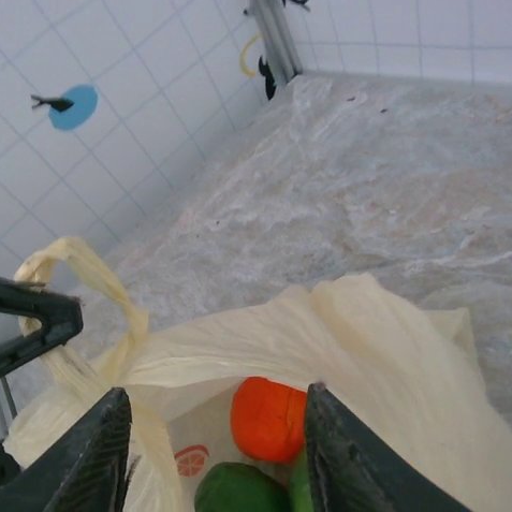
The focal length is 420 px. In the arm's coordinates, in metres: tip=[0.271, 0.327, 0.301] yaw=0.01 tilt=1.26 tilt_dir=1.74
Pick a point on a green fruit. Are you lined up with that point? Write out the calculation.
Green fruit: pixel (233, 487)
Spot straight below the gripper: below the image
Offset right in the image ≈ -0.098 m
Offset up in the image ≈ 0.047 m
Image right, in the arm's axes = (cos(yaw), sin(yaw)) = (cos(0.01), sin(0.01)) = (1.000, 0.010)
Image up, in the arm's axes = (-sin(yaw), cos(yaw)) = (-0.010, 1.000)
Move = offset right × image right + offset up × image up = -0.098 × (1.000, 0.010) + 0.047 × (-0.010, 1.000) = (-0.098, 0.046) m
New position = tip + move = (0.271, 0.327) + (-0.098, 0.046) = (0.173, 0.373) m
Distance to move = √((-0.098)² + 0.046²) = 0.108 m
Lined up (within 0.02 m)? 0.108 ≥ 0.02, so no
